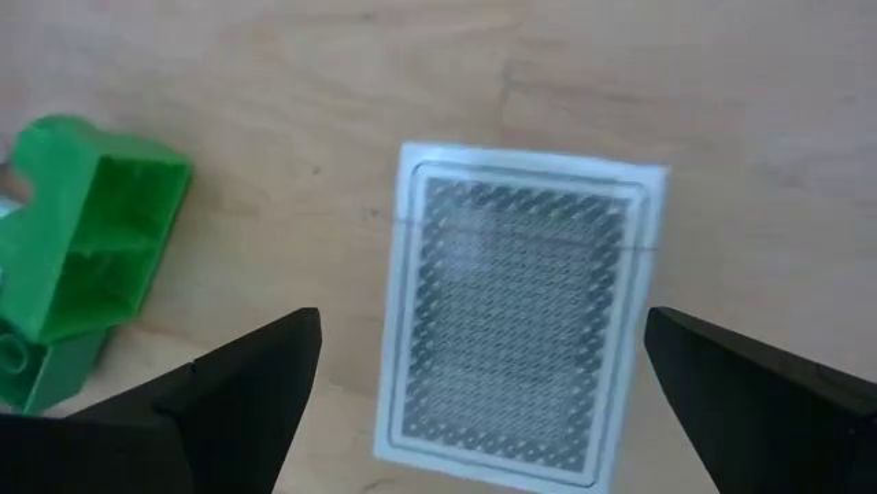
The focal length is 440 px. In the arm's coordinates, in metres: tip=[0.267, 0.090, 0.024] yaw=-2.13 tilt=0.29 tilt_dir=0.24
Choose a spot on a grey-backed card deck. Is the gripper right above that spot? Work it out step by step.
Grey-backed card deck: at (518, 314)
Spot straight below the gripper: (487, 311)
Gap right in the image: about 0.009 m
Gap up in the image: about -0.001 m
Image right, in the arm's axes = (cos(yaw), sin(yaw)) = (cos(-2.13), sin(-2.13)) = (-0.531, -0.848)
Image up, in the arm's axes = (-sin(yaw), cos(yaw)) = (0.848, -0.531)
Move = gap right * image right + gap up * image up = 0.009 * (-0.531, -0.848) + (-0.001) * (0.848, -0.531) = (-0.006, -0.007) m
New position = tip + move = (0.267, 0.090) + (-0.006, -0.007) = (0.261, 0.083) m
Length of the move = sqrt((-0.006)^2 + (-0.007)^2) = 0.009 m
Lined up (within 0.02 m)? 0.009 < 0.02, so yes
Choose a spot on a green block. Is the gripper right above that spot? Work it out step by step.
Green block: at (76, 261)
Spot straight below the gripper: (487, 311)
Gap right in the image: about -0.124 m
Gap up in the image: about 0.011 m
Image right, in the arm's axes = (cos(yaw), sin(yaw)) = (cos(-2.13), sin(-2.13)) = (-0.531, -0.848)
Image up, in the arm's axes = (-sin(yaw), cos(yaw)) = (0.848, -0.531)
Move = gap right * image right + gap up * image up = -0.124 * (-0.531, -0.848) + 0.011 * (0.848, -0.531) = (0.075, 0.099) m
New position = tip + move = (0.267, 0.090) + (0.075, 0.099) = (0.342, 0.189) m
Length of the move = sqrt(0.075^2 + 0.099^2) = 0.124 m
Lined up (within 0.02 m)? 0.124 >= 0.02, so no
